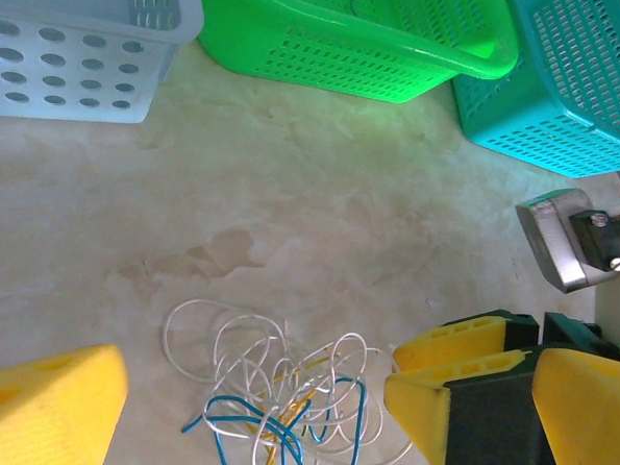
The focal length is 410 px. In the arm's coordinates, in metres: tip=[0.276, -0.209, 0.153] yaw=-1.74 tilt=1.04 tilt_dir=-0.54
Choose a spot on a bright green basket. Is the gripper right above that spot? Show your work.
Bright green basket: pixel (281, 22)
Going straight down, the gripper lands at: (178, 397)
Gap right in the picture ≈ 0.000 m
Gap up in the picture ≈ 0.171 m
Picture right, in the arm's axes = (cos(yaw), sin(yaw)) = (cos(-1.74), sin(-1.74)) = (-0.168, -0.986)
Picture up, in the arm's axes = (-sin(yaw), cos(yaw)) = (0.986, -0.168)
Move = gap right · picture right + gap up · picture up = 0.000 · (-0.168, -0.986) + 0.171 · (0.986, -0.168) = (0.169, -0.029) m
New position = tip + move = (0.276, -0.209) + (0.169, -0.029) = (0.445, -0.238) m
Distance to move = √(0.169² + (-0.029)²) = 0.171 m
Lined up (within 0.02 m)? 0.171 ≥ 0.02, so no
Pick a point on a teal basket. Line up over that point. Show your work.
Teal basket: pixel (577, 111)
Going straight down, the gripper lands at: (178, 397)
Gap right in the picture ≈ 0.237 m
Gap up in the picture ≈ 0.207 m
Picture right, in the arm's axes = (cos(yaw), sin(yaw)) = (cos(-1.74), sin(-1.74)) = (-0.168, -0.986)
Picture up, in the arm's axes = (-sin(yaw), cos(yaw)) = (0.986, -0.168)
Move = gap right · picture right + gap up · picture up = 0.237 · (-0.168, -0.986) + 0.207 · (0.986, -0.168) = (0.164, -0.268) m
New position = tip + move = (0.276, -0.209) + (0.164, -0.268) = (0.440, -0.477) m
Distance to move = √(0.164² + (-0.268)²) = 0.314 m
Already lined up (within 0.02 m)? 0.314 ≥ 0.02, so no
